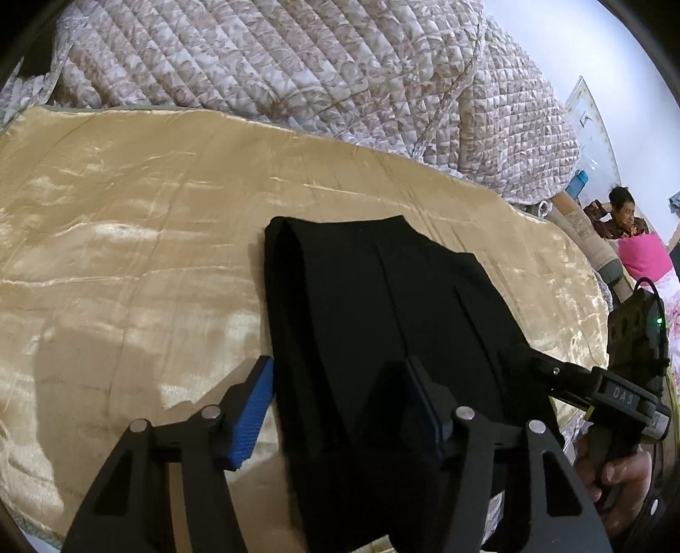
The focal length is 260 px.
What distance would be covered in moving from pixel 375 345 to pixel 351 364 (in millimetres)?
19

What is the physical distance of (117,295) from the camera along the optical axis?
0.109 metres

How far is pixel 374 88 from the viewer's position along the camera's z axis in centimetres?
34.3

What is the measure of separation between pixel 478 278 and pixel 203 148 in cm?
30.9

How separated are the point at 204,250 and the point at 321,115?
36.0 centimetres

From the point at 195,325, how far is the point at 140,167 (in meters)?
0.187

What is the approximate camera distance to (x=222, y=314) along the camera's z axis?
5.12 inches

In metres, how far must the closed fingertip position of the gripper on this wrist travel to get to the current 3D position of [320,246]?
0.074

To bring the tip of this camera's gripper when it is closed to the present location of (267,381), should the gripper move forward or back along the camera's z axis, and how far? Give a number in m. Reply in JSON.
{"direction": "back", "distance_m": 0.026}

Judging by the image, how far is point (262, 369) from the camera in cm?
10.5

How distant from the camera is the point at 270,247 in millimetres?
162

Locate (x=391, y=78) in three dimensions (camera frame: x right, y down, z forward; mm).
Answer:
(96, -363, 329)

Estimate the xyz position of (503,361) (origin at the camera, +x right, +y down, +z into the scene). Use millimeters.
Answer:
(116, 48, 149)

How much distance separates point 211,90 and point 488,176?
0.660m

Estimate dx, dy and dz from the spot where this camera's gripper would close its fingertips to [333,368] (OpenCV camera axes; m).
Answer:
(-0.001, 0.002, -0.011)

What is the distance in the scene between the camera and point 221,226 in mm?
168

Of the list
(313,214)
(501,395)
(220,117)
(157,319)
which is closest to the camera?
(157,319)

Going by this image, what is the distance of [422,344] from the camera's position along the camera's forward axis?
0.479 ft

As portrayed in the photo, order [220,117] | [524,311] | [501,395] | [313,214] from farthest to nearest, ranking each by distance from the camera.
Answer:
[220,117], [524,311], [313,214], [501,395]

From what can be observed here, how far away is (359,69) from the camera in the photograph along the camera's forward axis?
0.306 m

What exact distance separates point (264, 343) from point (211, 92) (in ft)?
1.326

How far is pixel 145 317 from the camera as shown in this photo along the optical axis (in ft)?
0.361

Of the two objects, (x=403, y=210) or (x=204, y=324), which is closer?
(x=204, y=324)

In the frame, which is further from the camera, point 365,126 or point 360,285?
point 365,126

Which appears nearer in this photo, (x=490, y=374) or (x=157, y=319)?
(x=157, y=319)

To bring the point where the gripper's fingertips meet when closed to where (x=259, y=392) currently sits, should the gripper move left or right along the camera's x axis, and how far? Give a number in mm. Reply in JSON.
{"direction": "left", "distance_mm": 29}

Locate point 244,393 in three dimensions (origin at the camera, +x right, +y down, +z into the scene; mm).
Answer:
(-33, 37, 86)
